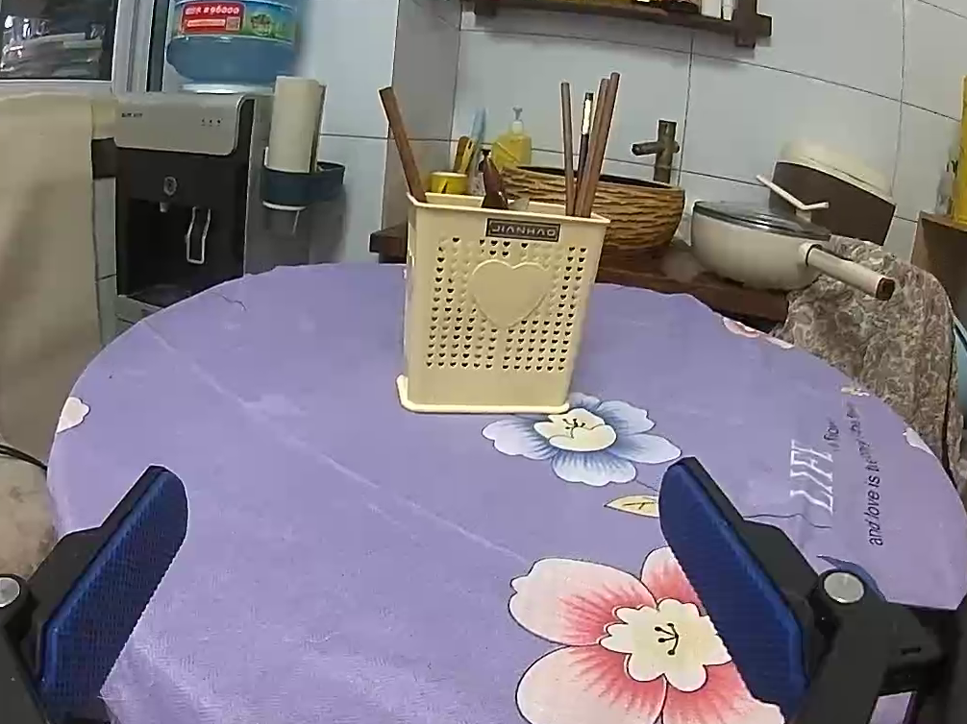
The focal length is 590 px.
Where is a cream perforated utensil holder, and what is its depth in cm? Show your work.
Position in the image: (498, 286)
Edge pixels: (406, 300), (585, 314)
Apparent size = sqrt((585 - 406)^2 + (314 - 300)^2) = 180 px
Actual size: about 13.3 cm
Depth = focal length * actual size / apparent size = 590 * 13.3 / 180 = 43.6 cm
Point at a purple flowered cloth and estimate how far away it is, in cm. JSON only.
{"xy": [423, 659], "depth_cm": 21.3}
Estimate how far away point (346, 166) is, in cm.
118.3
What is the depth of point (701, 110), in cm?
127.2
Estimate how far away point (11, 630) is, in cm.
5.7
